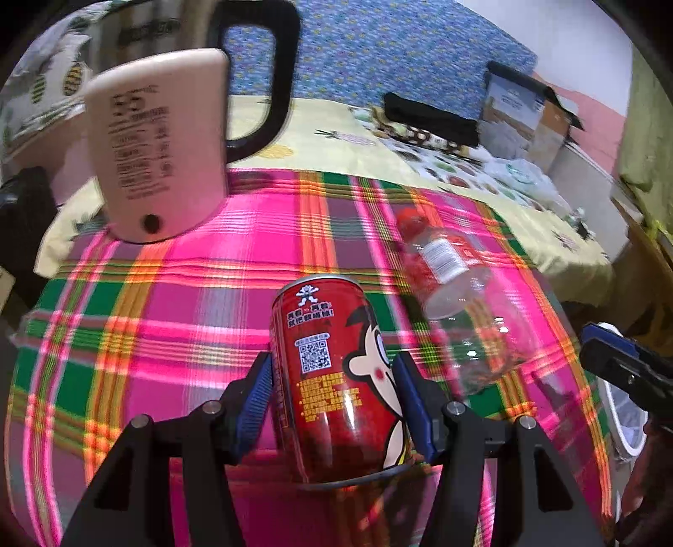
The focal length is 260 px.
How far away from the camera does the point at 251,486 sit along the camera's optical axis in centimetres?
9.9

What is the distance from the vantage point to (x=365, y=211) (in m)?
0.271

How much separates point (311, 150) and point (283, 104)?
1.378 ft

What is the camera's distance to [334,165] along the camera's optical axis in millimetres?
523

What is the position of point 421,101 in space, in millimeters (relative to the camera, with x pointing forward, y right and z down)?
(1005, 450, -957)

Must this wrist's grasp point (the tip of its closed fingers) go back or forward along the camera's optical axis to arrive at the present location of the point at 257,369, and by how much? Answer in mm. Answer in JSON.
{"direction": "back", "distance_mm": 31}

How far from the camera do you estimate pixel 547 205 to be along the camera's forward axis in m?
0.801

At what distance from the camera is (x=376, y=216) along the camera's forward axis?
0.270 meters

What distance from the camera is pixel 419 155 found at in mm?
731

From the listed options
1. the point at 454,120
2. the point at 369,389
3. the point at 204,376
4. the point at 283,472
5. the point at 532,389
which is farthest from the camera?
the point at 454,120

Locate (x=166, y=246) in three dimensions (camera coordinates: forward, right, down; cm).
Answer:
(18.8, -14.3, -3.8)

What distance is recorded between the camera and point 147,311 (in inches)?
5.81

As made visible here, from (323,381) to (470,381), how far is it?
12.1 centimetres

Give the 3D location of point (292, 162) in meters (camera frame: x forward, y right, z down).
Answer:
(0.499, -0.086, -0.271)

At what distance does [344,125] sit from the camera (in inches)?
31.97

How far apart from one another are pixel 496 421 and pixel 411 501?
3.36 inches

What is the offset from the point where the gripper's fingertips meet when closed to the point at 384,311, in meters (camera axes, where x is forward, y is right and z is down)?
(0.059, 0.038, -0.019)

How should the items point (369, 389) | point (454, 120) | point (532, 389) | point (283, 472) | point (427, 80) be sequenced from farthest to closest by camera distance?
point (427, 80) > point (454, 120) > point (532, 389) > point (283, 472) > point (369, 389)

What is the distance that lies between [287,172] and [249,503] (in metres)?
0.322

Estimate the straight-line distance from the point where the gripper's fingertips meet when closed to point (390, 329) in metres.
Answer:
0.064

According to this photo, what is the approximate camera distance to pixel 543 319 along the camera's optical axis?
0.222 m

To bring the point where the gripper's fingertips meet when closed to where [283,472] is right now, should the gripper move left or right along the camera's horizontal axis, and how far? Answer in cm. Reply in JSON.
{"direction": "left", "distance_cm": 2.5}

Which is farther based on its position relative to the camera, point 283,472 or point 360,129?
point 360,129

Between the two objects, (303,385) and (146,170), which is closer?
(303,385)

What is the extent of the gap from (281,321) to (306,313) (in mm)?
13

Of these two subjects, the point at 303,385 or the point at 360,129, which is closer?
the point at 303,385

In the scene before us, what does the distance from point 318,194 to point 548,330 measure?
0.303 m
